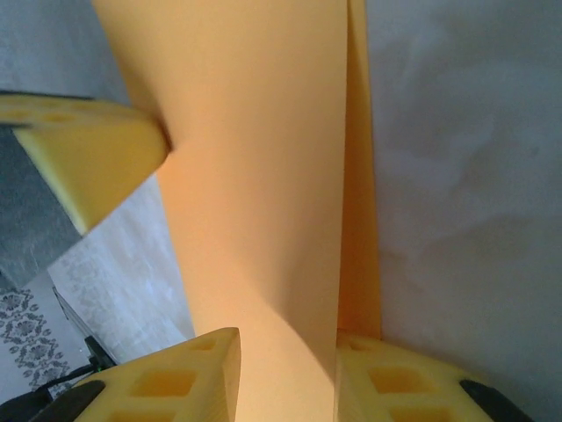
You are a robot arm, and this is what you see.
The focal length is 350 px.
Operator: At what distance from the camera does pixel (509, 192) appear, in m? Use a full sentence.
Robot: The camera sees pixel (509, 192) at a depth of 0.053m.
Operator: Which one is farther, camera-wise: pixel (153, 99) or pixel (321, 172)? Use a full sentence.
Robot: Of pixel (153, 99) and pixel (321, 172), the camera is farther from pixel (153, 99).
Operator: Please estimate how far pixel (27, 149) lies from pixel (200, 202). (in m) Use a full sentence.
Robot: distance from pixel (27, 149) to pixel (200, 202) is roughly 0.052m
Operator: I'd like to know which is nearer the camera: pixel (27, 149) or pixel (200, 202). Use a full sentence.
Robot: Depth-wise, of pixel (27, 149) and pixel (200, 202), the nearer is pixel (27, 149).
